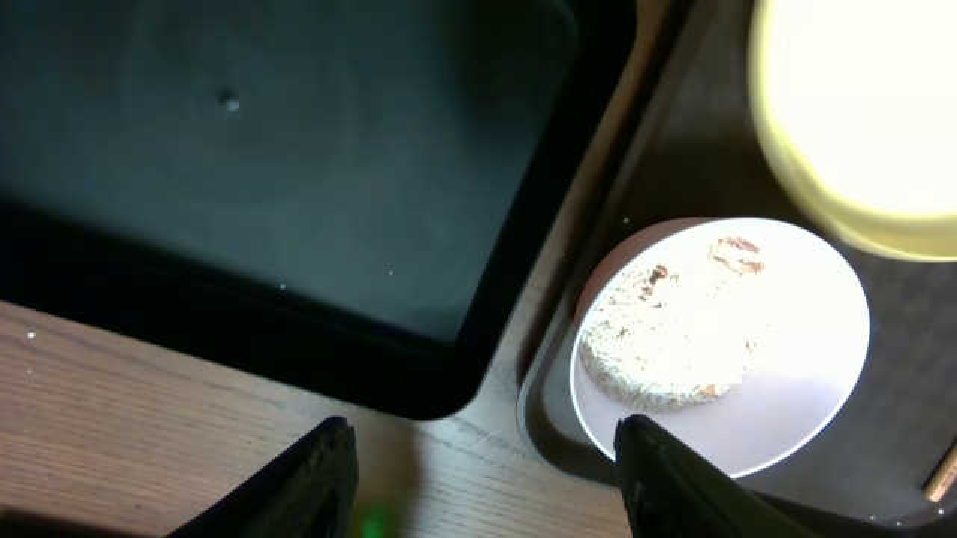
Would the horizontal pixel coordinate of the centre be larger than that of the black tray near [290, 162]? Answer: yes
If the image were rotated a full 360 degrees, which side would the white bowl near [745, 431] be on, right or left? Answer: right
